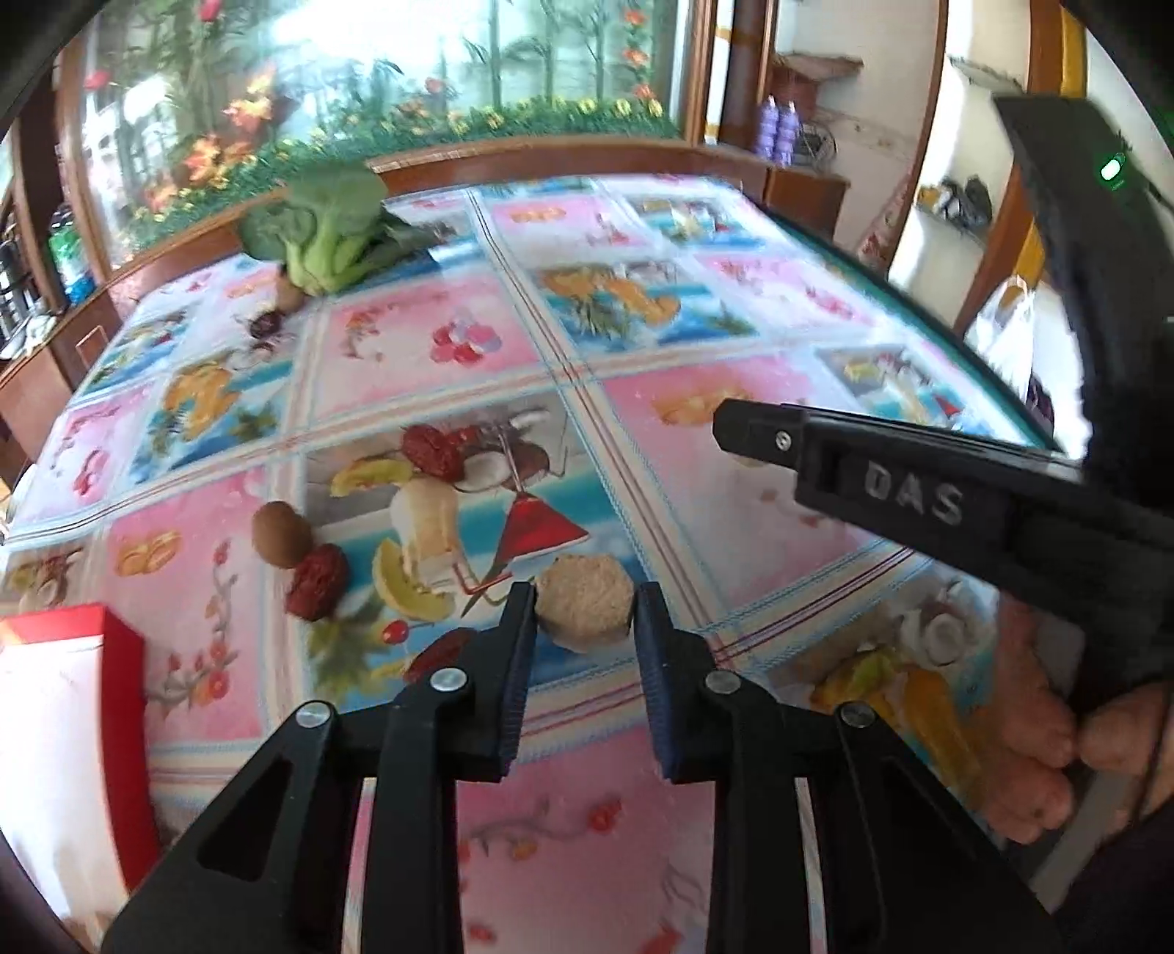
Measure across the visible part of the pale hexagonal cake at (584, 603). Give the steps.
True size ~ 2.7 cm
Edges: (584, 554), (584, 652)
Apparent size = 652 - 554 = 98 px
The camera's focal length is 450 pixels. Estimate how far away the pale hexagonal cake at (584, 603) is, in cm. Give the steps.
Depth = focal length * true size / apparent size = 450 * 2.7 / 98 = 12.4 cm
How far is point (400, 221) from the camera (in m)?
0.28
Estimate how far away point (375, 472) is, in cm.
17.1
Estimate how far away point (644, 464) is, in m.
0.18
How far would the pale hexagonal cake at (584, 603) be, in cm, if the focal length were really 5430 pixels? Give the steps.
Depth = focal length * true size / apparent size = 5430 * 2.7 / 98 = 149.6 cm
